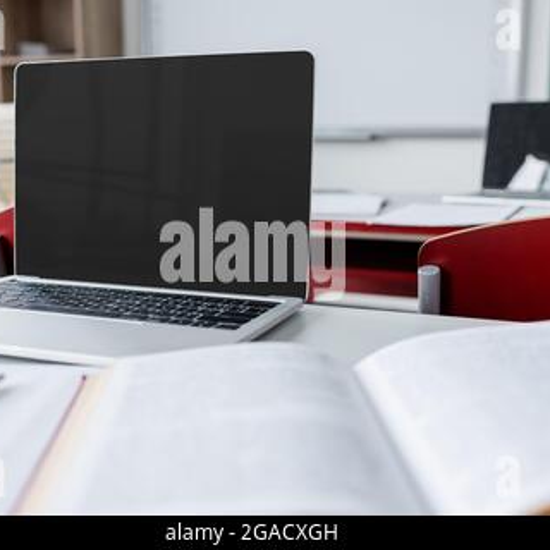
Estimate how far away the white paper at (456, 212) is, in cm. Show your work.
Opposite edges: (380, 214), (512, 214)
Physical size ≈ 27.3 cm
Size in the image = 512 - 380 = 132 px
Focal length ≈ 770 px
Distance from the camera = focal length * physical size / size in the image = 770 * 27.3 / 132 = 159.2 cm
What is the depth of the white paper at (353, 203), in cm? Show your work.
Opposite edges: (311, 203), (384, 205)
Physical size ≈ 16.9 cm
Size in the image = sqrt((384 - 311)^2 + (205 - 203)^2) = 73 px
Distance from the camera = focal length * physical size / size in the image = 770 * 16.9 / 73 = 178.3 cm
